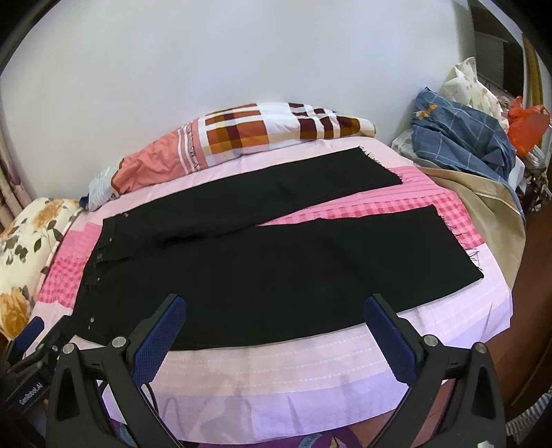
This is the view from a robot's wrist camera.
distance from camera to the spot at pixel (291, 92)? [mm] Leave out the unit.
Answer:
611
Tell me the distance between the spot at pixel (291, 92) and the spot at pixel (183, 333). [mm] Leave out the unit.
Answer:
740
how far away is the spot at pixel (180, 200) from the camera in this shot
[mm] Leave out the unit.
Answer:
478
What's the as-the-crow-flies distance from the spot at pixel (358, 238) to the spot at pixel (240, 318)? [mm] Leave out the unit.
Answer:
212
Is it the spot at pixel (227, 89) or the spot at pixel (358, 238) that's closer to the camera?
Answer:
spot at pixel (358, 238)
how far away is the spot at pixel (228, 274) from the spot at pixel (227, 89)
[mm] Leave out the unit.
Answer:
601
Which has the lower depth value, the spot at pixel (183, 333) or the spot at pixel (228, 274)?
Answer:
spot at pixel (183, 333)
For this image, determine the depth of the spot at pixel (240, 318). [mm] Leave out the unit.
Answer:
258
